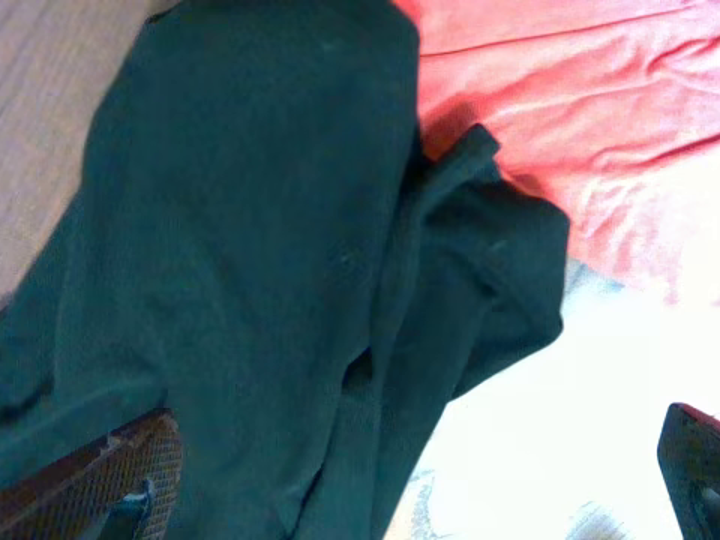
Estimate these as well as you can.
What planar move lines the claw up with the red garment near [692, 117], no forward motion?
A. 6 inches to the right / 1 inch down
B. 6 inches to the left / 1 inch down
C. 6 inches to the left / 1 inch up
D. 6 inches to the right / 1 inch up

D

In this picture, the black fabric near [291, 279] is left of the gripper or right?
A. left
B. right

A

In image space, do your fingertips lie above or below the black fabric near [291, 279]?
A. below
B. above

A

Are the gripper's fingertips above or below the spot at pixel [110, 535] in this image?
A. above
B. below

A

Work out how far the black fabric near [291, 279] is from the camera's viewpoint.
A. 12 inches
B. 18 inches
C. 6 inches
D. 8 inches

A

